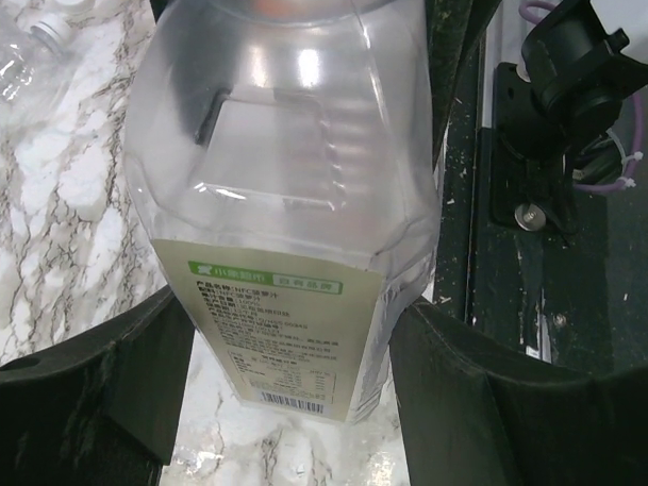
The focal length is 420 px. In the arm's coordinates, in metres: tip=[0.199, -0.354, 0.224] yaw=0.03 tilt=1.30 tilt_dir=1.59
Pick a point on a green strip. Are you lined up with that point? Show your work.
Green strip: at (199, 268)
Spot straight below the gripper: (292, 288)
Gap right in the picture ~ -0.022 m
Gap up in the picture ~ -0.010 m, ignoring height (the point only appears above the landing spot because of the viewpoint)
Picture right, in the arm's axes = (cos(yaw), sin(yaw)) = (cos(0.03), sin(0.03)) = (1.000, 0.030)
Picture up, in the arm's axes = (-sin(yaw), cos(yaw)) = (-0.030, 1.000)
Move = gap right * picture right + gap up * picture up = -0.022 * (1.000, 0.030) + (-0.010) * (-0.030, 1.000) = (-0.022, -0.011) m
New position = tip + move = (0.199, -0.354) + (-0.022, -0.011) = (0.177, -0.365) m
Distance to move = sqrt((-0.022)**2 + (-0.011)**2) = 0.025 m
Lined up (within 0.02 m)? 0.025 >= 0.02, so no
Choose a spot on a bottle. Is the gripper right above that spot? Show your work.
Bottle: at (276, 275)
Spot straight below the gripper: (292, 288)
Gap right in the picture ~ -0.003 m
Gap up in the picture ~ -0.013 m, ignoring height (the point only appears above the landing spot because of the viewpoint)
Picture right, in the arm's axes = (cos(yaw), sin(yaw)) = (cos(0.03), sin(0.03)) = (1.000, 0.030)
Picture up, in the arm's axes = (-sin(yaw), cos(yaw)) = (-0.030, 1.000)
Move = gap right * picture right + gap up * picture up = -0.003 * (1.000, 0.030) + (-0.013) * (-0.030, 1.000) = (-0.003, -0.013) m
New position = tip + move = (0.199, -0.354) + (-0.003, -0.013) = (0.196, -0.367) m
Distance to move = sqrt((-0.003)**2 + (-0.013)**2) = 0.013 m
Lined up (within 0.02 m)? 0.013 < 0.02, so yes
